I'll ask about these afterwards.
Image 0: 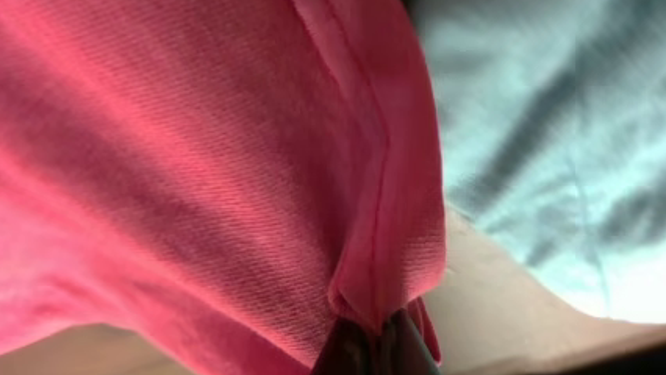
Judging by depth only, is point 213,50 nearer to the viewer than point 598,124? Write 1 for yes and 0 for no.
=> 1
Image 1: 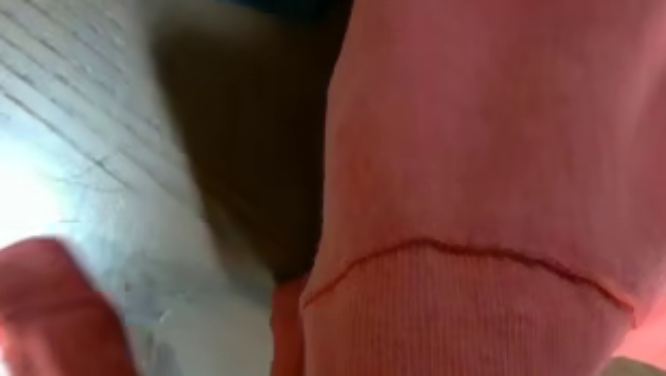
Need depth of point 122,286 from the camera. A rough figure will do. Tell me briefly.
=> 10 inches.
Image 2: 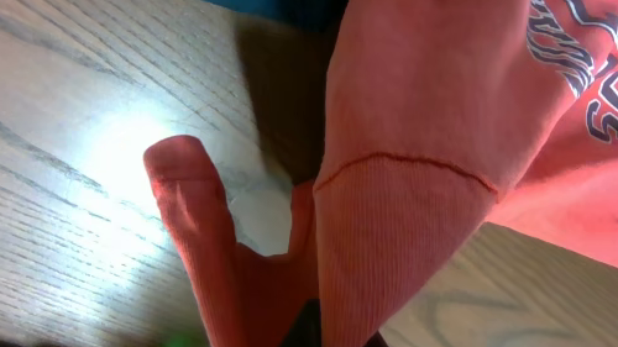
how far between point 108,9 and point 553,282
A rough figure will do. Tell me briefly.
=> approx 16 inches
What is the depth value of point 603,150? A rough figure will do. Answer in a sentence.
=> I'd say 11 inches.
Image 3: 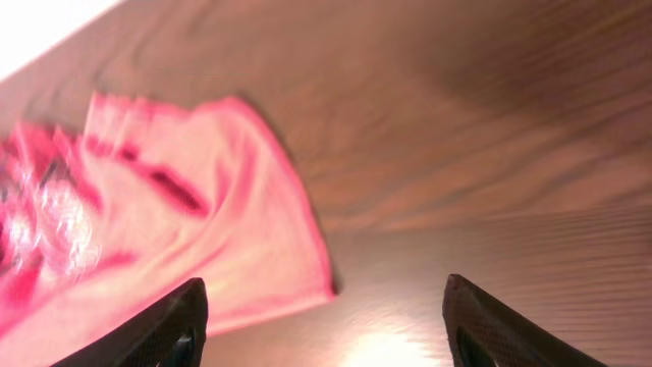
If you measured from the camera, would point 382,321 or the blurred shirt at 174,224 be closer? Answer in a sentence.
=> The nearer one is point 382,321.
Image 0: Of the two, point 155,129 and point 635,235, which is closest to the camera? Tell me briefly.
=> point 155,129
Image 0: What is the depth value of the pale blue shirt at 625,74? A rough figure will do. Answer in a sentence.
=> That's 5 inches.
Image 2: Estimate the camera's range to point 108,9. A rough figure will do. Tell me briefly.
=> Somewhere near 9 inches.
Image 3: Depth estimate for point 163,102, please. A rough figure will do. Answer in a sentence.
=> The depth is 15 inches.
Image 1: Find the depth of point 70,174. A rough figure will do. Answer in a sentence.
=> I'd estimate 9 inches.
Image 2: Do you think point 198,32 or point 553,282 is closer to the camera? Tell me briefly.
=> Looks like point 198,32.
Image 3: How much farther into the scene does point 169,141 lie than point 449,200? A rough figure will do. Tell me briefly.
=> Just about 6 inches.
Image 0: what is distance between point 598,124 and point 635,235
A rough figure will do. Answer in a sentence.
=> I'd say 2 inches.
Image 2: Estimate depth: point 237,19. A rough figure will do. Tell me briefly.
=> Estimated at 9 inches.
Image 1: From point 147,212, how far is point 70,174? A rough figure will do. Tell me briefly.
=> About 1 inch, straight-line.
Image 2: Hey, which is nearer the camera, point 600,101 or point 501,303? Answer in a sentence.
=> That's point 600,101.
